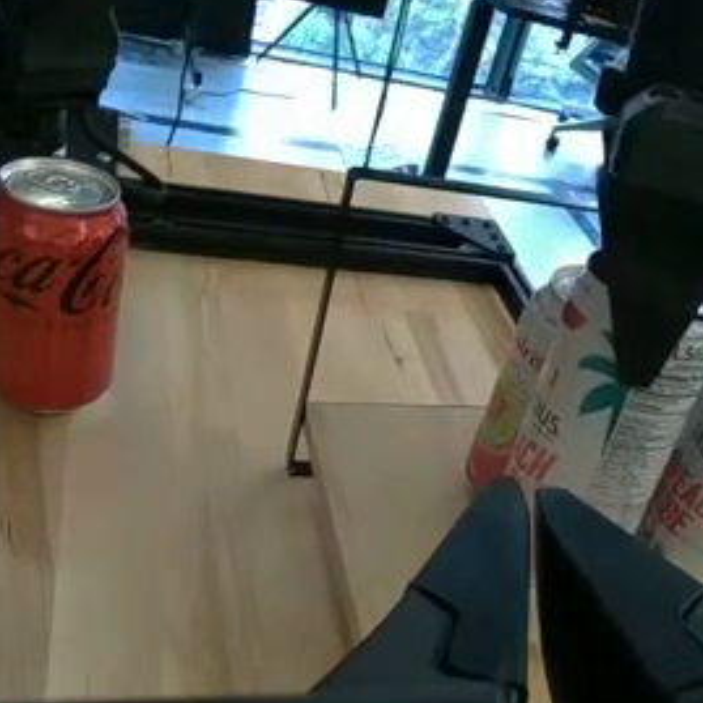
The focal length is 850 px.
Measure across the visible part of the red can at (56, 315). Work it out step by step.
Actual span ≈ 13.0 cm
Endpoints: (56, 158), (56, 411)
Apparent span = 411 - 158 = 253 px
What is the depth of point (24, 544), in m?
0.39
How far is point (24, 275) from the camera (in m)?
0.40
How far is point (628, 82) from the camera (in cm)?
26.9
